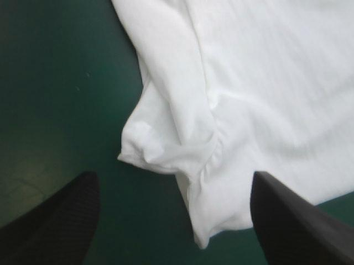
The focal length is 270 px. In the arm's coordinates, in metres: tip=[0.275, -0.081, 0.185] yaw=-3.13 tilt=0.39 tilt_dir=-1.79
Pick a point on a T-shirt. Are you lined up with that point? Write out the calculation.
T-shirt: at (177, 139)
Going straight down, the gripper lands at: (165, 160)
Offset right in the image ≈ 0.010 m
Offset up in the image ≈ 0.017 m
Image right, in the arm's axes = (cos(yaw), sin(yaw)) = (cos(-3.13), sin(-3.13)) = (-1.000, -0.012)
Image up, in the arm's axes = (-sin(yaw), cos(yaw)) = (0.012, -1.000)
Move = offset right × image right + offset up × image up = 0.010 × (-1.000, -0.012) + 0.017 × (0.012, -1.000) = (-0.010, -0.017) m
Target = tip + move = (0.275, -0.081) + (-0.010, -0.017) = (0.265, -0.098) m
Length of the move = √((-0.010)² + (-0.017)²) = 0.01972 m
Lined up (within 0.02 m)? 0.01972 < 0.02, so yes
